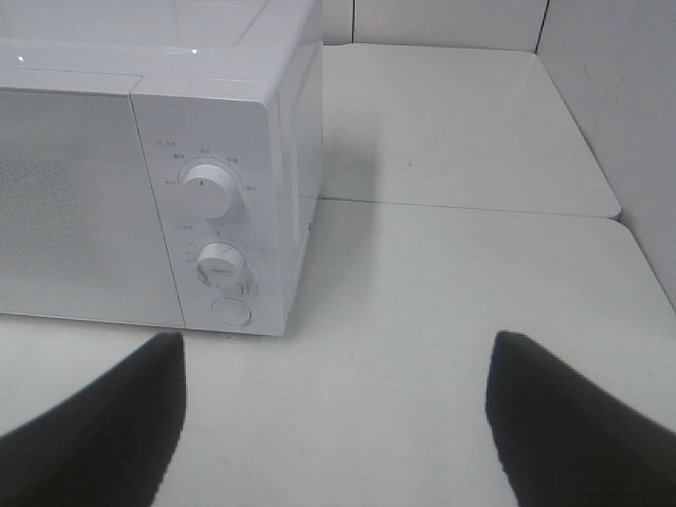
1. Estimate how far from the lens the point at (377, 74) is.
Around 1.00 metres
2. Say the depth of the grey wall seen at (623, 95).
Around 0.70 metres
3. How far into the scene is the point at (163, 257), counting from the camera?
Around 0.44 metres
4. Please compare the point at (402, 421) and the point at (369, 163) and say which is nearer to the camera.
The point at (402, 421)
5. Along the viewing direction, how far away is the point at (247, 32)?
Around 0.44 metres
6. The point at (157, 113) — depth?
Around 0.35 metres
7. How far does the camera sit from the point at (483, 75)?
Around 1.00 metres
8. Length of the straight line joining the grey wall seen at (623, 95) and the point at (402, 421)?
Around 0.53 metres
